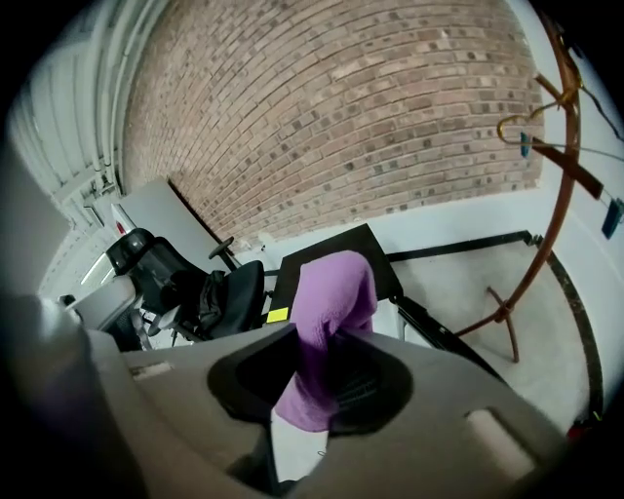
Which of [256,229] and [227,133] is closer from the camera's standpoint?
[227,133]

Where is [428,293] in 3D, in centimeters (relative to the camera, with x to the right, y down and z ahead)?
(64.0, 24.3, 68.9)

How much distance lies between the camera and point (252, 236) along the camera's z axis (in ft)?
4.08

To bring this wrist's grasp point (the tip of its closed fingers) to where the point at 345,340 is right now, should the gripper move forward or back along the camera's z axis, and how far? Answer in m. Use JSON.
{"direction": "back", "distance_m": 0.023}

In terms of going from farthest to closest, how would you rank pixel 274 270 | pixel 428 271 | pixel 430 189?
1. pixel 274 270
2. pixel 428 271
3. pixel 430 189

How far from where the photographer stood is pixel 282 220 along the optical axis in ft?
3.36

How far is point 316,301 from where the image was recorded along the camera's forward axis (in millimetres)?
98

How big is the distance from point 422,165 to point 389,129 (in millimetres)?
225

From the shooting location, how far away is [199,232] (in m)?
1.22

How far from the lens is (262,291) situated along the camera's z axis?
29.83 inches

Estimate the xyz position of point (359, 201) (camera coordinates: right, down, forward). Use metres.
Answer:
(0.246, -0.270, 0.765)

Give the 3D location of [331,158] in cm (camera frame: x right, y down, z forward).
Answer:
(8.6, -44.9, 64.6)

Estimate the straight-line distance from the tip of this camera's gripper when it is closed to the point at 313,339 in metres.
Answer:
0.02

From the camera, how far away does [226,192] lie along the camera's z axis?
3.159 feet

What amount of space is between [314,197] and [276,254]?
67.6 cm

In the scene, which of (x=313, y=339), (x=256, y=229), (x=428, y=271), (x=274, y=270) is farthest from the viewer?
(x=274, y=270)

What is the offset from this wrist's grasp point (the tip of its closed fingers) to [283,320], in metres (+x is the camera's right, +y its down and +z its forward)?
(-0.087, 0.158, 0.310)

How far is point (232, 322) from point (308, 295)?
676mm

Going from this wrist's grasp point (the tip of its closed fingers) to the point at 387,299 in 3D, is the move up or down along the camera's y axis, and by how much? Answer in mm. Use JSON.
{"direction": "down", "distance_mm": 67}

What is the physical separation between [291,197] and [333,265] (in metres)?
0.85

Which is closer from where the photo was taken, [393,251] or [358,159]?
[358,159]

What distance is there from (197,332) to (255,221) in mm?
842

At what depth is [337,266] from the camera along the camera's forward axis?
0.346 feet

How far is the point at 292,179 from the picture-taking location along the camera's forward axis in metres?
0.78

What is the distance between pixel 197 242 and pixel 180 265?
519mm

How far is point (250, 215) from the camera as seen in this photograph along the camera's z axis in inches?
42.28

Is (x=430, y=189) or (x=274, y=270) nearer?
(x=430, y=189)
